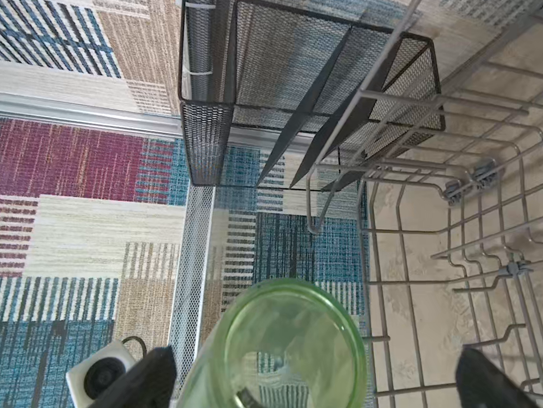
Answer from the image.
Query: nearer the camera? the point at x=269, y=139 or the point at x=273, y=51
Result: the point at x=273, y=51
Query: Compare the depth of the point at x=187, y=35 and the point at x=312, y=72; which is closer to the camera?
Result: the point at x=187, y=35
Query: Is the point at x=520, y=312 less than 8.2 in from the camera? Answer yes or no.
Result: no
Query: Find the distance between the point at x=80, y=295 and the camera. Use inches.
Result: ~25.8 in
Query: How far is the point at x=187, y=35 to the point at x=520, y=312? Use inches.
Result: ~19.3 in
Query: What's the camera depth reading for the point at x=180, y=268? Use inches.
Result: ~25.8 in
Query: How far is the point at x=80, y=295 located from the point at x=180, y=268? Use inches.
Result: ~7.1 in
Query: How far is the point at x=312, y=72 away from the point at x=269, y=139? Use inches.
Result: ~9.6 in
